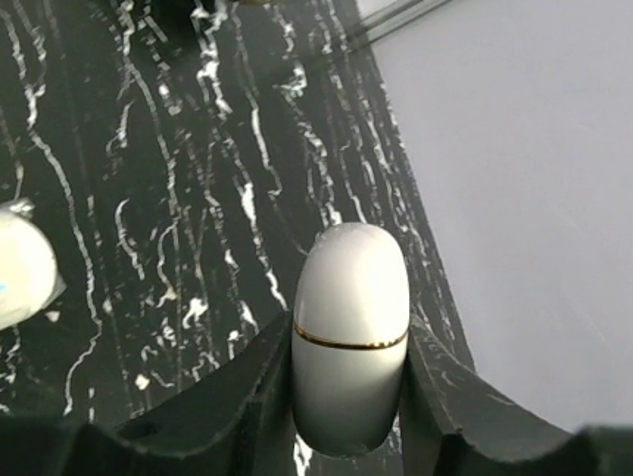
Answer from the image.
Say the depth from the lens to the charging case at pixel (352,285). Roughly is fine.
roughly 11 cm
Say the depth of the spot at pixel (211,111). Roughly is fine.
roughly 38 cm
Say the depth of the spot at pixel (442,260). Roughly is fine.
roughly 72 cm
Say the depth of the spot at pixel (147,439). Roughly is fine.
roughly 4 cm
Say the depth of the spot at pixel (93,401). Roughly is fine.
roughly 23 cm
